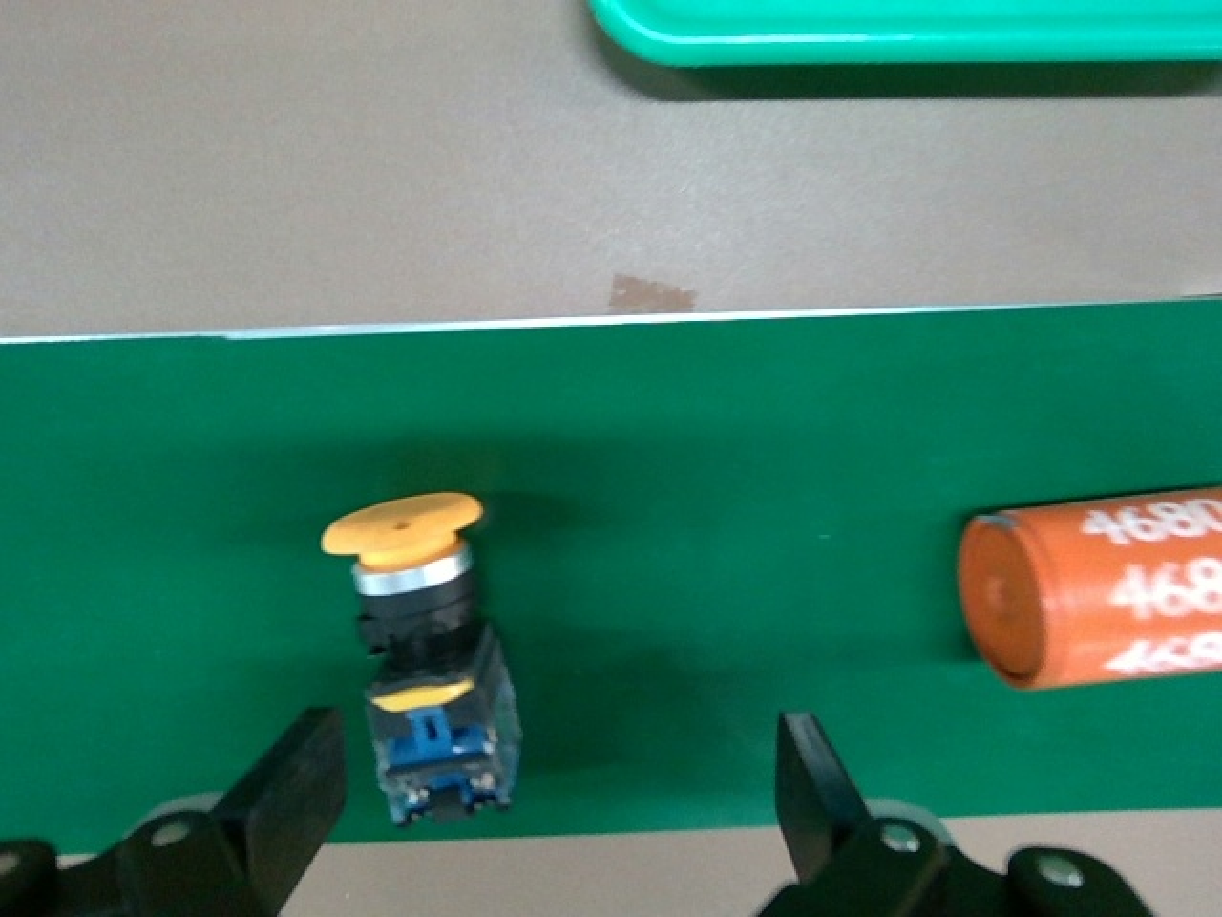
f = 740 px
The length of the yellow-orange-capped button at 405,533 is what?
39 mm
Where along the depth axis is the yellow-orange-capped button at 405,533, counting from the camera?
180 mm
In this picture, how far from the camera is the green tray at 680,33?
223 mm
